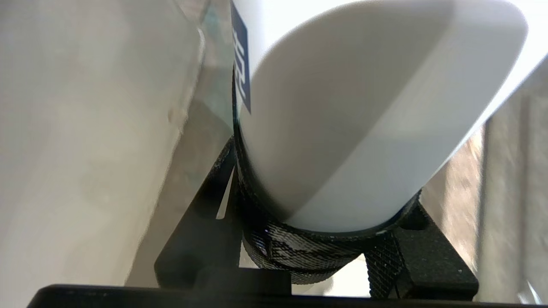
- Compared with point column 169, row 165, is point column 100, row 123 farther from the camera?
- Nope.
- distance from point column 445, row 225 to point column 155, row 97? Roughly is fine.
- 348 mm or so.
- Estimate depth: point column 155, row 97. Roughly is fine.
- Close to 307 mm.
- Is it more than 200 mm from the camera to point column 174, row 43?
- Yep.
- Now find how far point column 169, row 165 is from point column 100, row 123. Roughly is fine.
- Roughly 79 mm.
